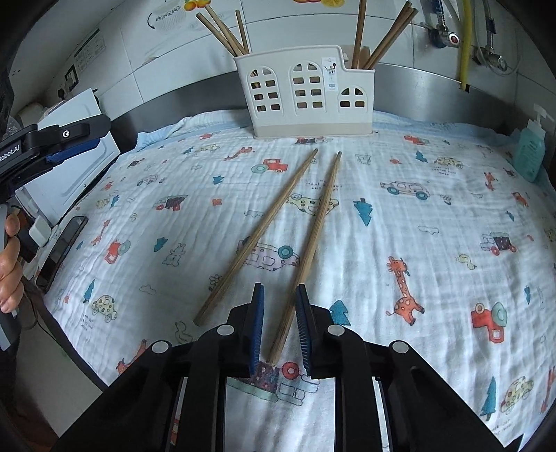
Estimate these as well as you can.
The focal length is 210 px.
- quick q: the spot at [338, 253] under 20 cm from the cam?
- yes
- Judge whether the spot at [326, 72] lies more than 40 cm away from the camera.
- no
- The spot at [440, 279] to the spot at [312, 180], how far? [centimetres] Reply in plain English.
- It comes to 15.8 cm.
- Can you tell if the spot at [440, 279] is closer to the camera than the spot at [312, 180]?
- yes
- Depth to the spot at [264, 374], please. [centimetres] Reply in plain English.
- Somewhere near 11.0 cm.
